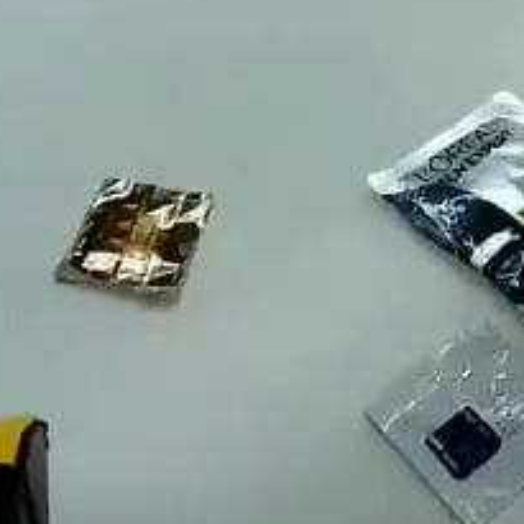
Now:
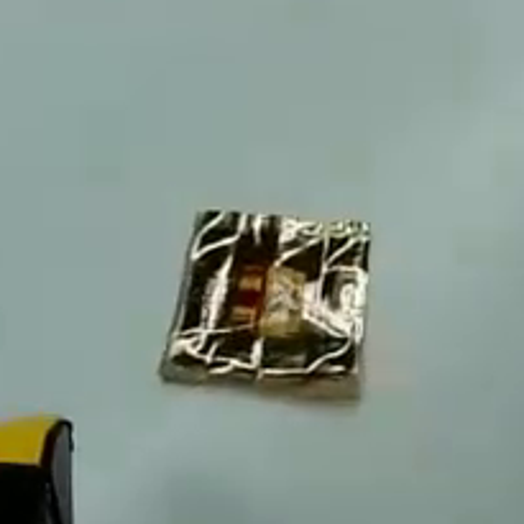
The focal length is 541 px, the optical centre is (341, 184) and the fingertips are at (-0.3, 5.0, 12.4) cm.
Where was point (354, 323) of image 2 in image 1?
[184, 255]
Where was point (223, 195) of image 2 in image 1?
[126, 166]
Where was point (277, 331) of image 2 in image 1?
[134, 255]
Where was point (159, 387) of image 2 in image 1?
[53, 285]
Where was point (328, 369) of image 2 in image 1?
[161, 282]
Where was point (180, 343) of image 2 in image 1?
[71, 259]
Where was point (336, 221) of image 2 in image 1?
[193, 191]
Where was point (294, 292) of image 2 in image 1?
[151, 233]
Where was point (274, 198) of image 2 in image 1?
[157, 174]
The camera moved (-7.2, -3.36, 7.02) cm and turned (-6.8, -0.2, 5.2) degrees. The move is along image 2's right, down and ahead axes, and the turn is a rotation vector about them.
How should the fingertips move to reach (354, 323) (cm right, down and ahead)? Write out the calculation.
In image 1: (184, 255)
Lens distortion: small
Corrected for the turn = (184, 255) rotated by (6.8, 0.2, -5.2) degrees = (192, 204)
Shift in x = 192 − 354 = -162 px
Pixels from centre = 192 − 341 = -149 px
Depth = (focal length × move right − pixels from centre × move ahead) / shift = (541 × (-7.2) − (-149) × 7.02) / (-162) = (-3895.2 − (-1045.98)) / (-162) = -2849.22 / (-162) = 17.6 cm
Right of the camera = (x − centre x) × depth / focal length = (354 − 341) × 17.6 / 541 = 0.4 cm
Down from the camera = (y − centre y) × depth / focal length = (323 − 184) × 17.6 / 541 = 4.5 cm
From the fingertips = (right, down, depth) − fingertips = (0.4, 4.5, 17.6) − (-0.3, 5.0, 12.4) = (0.7, -0.5, 5.2) cm
If I closed now, would that point be between the fingertips? no
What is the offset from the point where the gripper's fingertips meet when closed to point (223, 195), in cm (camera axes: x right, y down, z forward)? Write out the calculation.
In image 1: (126, 166)
Lens distortion: too large to triangulate
Estimated depth ≈ 20.2 cm
Right of the camera = (x − centre x) × depth / focal length = (223 − 341) × 20.2 / 541 = -4.4 cm
Down from the camera = (y − centre y) × depth / focal length = (195 − 184) × 20.2 / 541 = 0.4 cm
From the fingertips = (right, down, depth) − fingertips = (-4.4, 0.4, 20.2) − (-0.3, 5.0, 12.4) = (-4.1, -4.6, 7.8) cm
If I closed now, would that point be between the fingertips? no
